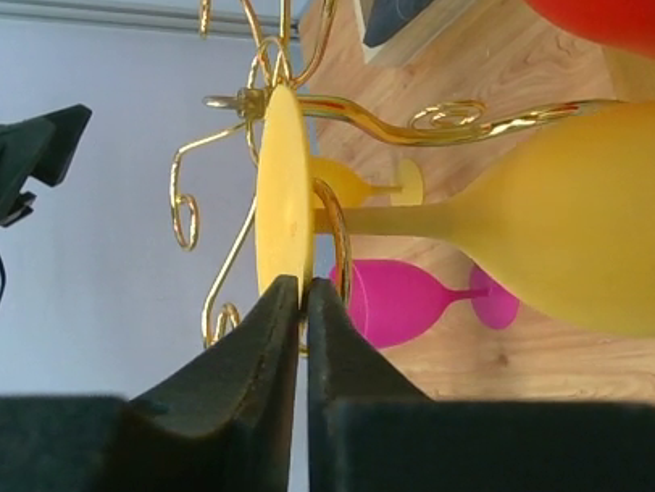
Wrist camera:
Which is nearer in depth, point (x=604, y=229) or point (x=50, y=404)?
point (x=50, y=404)
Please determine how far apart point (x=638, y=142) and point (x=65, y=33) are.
around 97.6 cm
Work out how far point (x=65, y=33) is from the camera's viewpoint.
around 95.2 cm
